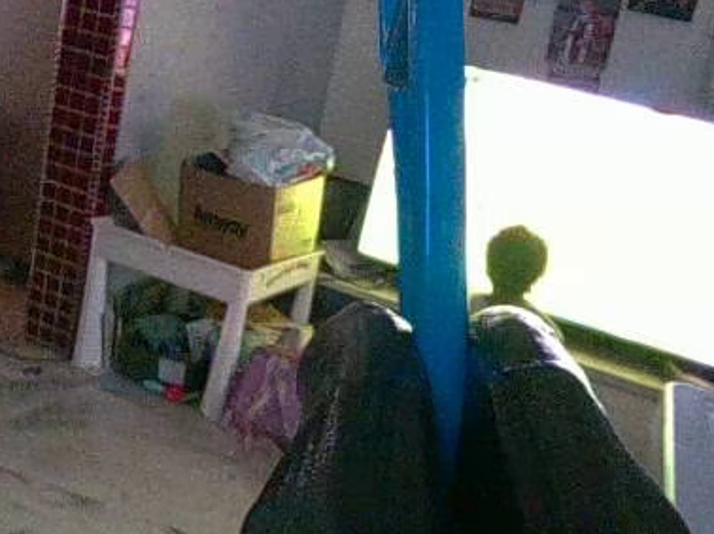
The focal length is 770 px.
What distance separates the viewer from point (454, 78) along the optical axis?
8.2 cm

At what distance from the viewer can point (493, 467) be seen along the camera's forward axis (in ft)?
0.233

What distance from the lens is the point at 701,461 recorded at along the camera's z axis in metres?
0.508

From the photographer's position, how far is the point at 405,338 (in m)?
0.080

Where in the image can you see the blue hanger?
(422,93)

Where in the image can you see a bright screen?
(601, 206)

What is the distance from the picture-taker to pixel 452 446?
0.079m

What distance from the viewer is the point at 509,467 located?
6.8 centimetres
